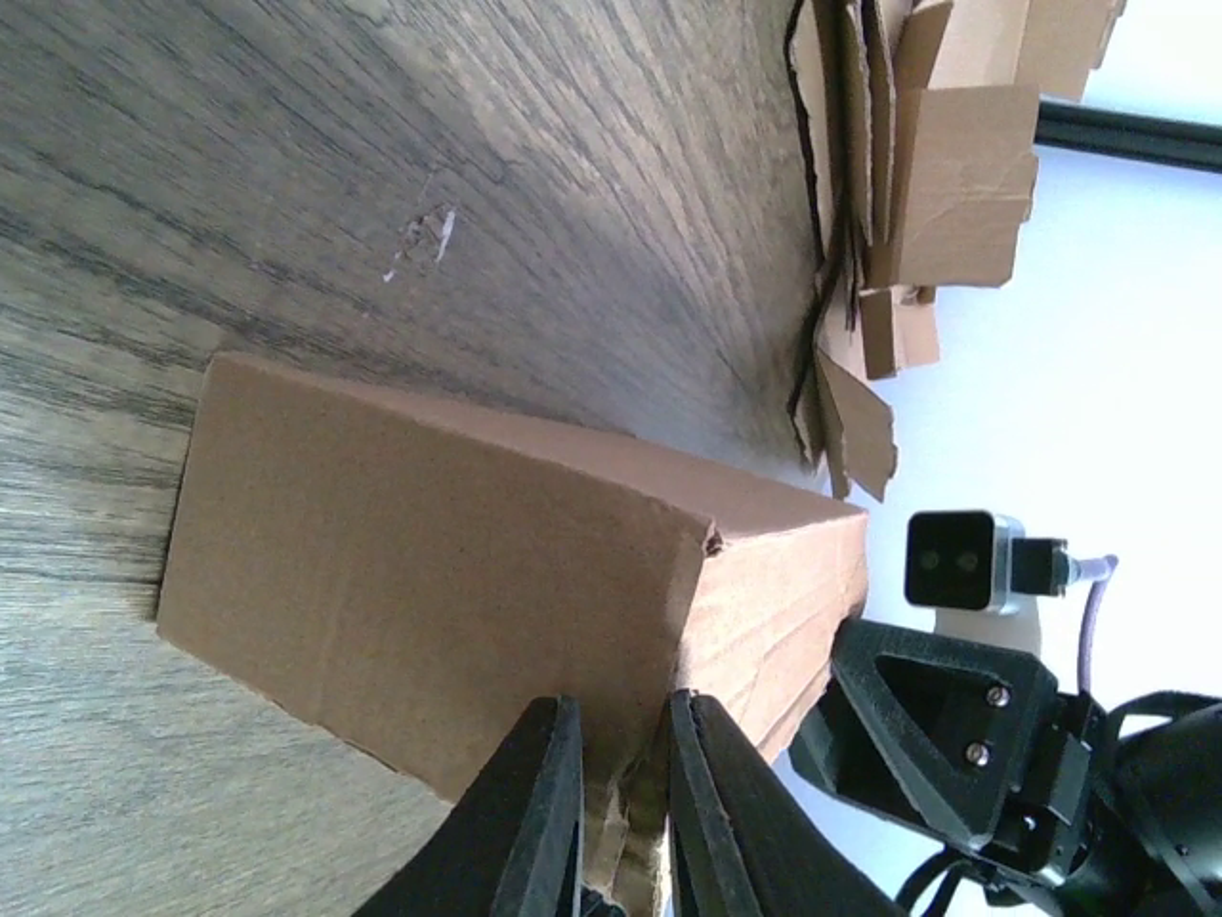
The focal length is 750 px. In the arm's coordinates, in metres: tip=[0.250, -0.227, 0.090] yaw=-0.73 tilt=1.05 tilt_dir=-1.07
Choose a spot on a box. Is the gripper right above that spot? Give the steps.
Box: at (405, 564)
Where the gripper would land: (503, 671)
Offset right in the image ~ 0.005 m, after correcting for the viewing angle (in raw pixels, the point is left of the landing spot)
Offset up in the image ~ 0.005 m
Image right, in the arm's axes = (cos(yaw), sin(yaw)) = (cos(-0.73), sin(-0.73)) = (0.745, -0.667)
Image up, in the arm's axes = (-sin(yaw), cos(yaw)) = (0.667, 0.745)
Move = offset right * image right + offset up * image up = 0.005 * (0.745, -0.667) + 0.005 * (0.667, 0.745) = (0.007, 0.000) m
New position = tip + move = (0.250, -0.227) + (0.007, 0.000) = (0.257, -0.227) m
Length of the move = sqrt(0.007**2 + 0.000**2) = 0.007 m
Lined up (within 0.02 m)? 0.007 < 0.02, so yes
